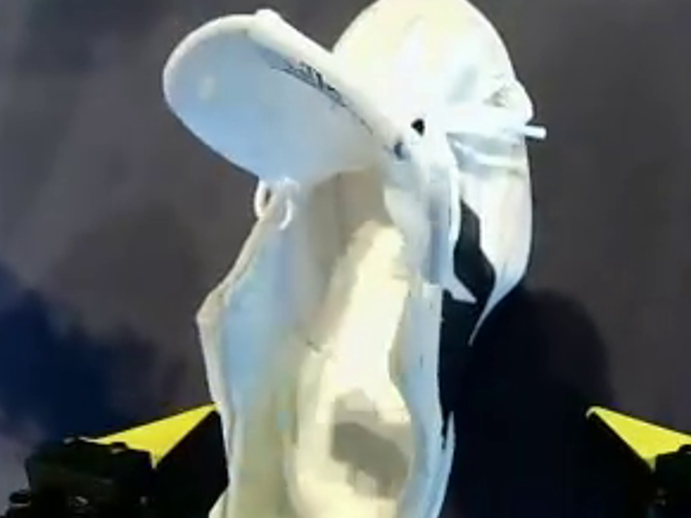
How far from the camera would you say the surface at (34, 269) is?
Around 30.7 cm.
Estimate, in the real 3D scene, the distance from the surface at (606, 3) to the surface at (670, 15).
Around 4.3 cm.
If I drew a straight line from the surface at (618, 177) to the surface at (34, 269), how long would it be?
Around 37.4 cm.
How far into the scene is the surface at (670, 15), counting from the camera?
Around 22.8 cm.
The surface at (606, 3) and the surface at (48, 150): which one is nearer to the camera?
The surface at (606, 3).
Say the depth of the surface at (597, 222).
Around 22.5 cm.
